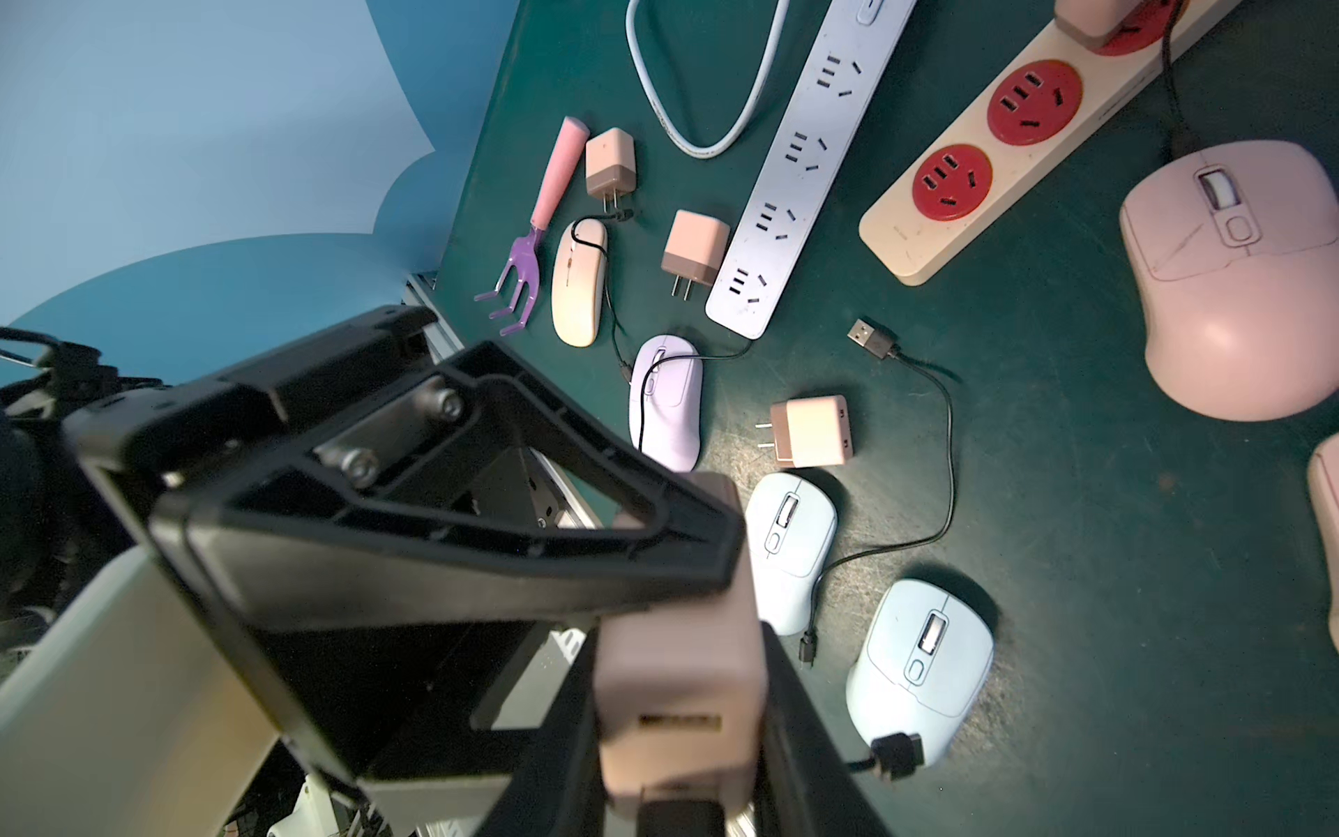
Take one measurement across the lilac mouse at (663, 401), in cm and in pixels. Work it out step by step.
Physical span ~ 5.9 cm
Edges: (629, 401), (700, 403)
Span in pixels = sqrt((700 - 629)**2 + (403 - 401)**2) = 71 px
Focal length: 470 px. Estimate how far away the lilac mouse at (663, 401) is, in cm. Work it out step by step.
Depth = focal length * physical span / span in pixels = 470 * 5.9 / 71 = 39.1 cm
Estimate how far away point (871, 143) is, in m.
0.298
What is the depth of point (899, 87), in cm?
28.7
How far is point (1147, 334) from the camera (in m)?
0.221
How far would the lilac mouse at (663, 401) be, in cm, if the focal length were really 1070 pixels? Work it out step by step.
Depth = focal length * physical span / span in pixels = 1070 * 5.9 / 71 = 88.9 cm
